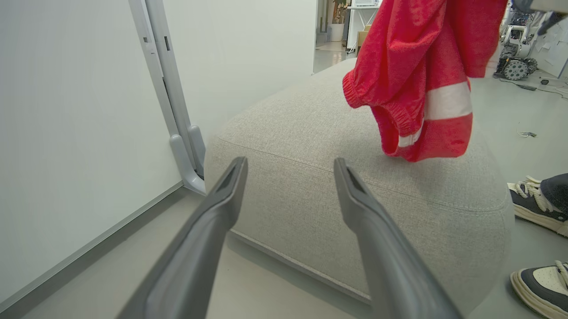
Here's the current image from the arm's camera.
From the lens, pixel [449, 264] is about 27.8 centimeters away.
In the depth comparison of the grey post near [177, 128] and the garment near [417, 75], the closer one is the garment.
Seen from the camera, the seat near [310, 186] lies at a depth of 34.4 centimeters.
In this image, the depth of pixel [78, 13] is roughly 39.0 centimeters.
